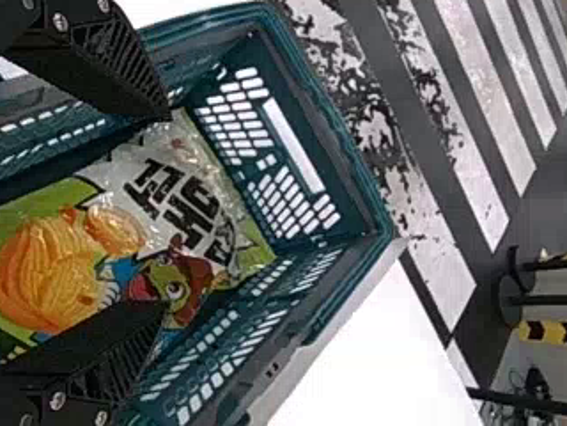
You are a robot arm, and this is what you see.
<question>How far away does the spot at pixel (505, 54) sit from the point where this was shot in cm?</question>
<answer>316.7 cm.</answer>
<question>I need to know which of the spot at pixel (172, 128) and the spot at pixel (419, 157) is farther from the camera.</question>
<answer>The spot at pixel (419, 157).</answer>
<question>If I'm looking through this camera, how far away is the spot at pixel (302, 265) in cm?</question>
<answer>33.3 cm.</answer>
<question>What's the distance from my viewpoint to the spot at pixel (376, 260) in cm?</question>
<answer>28.0 cm.</answer>
